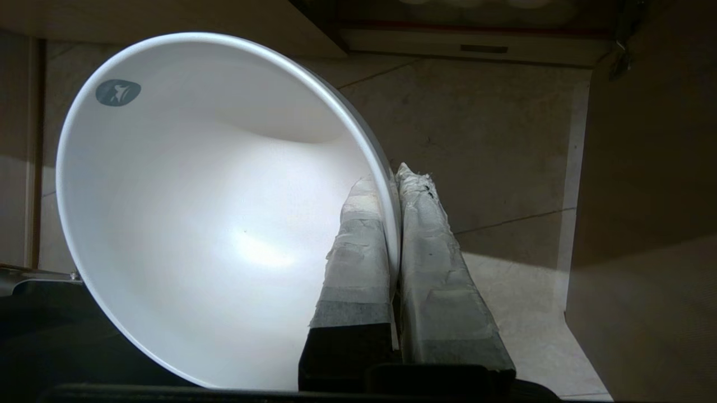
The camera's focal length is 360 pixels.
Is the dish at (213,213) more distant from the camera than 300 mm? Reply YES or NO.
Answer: NO
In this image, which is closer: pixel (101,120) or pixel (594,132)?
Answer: Pixel (101,120)
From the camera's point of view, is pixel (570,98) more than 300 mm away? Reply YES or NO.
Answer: YES
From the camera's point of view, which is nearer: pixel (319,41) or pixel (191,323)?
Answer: Pixel (191,323)
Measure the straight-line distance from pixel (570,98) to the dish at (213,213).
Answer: 643 mm
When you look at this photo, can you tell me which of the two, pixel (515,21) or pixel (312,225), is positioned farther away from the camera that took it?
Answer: Pixel (515,21)
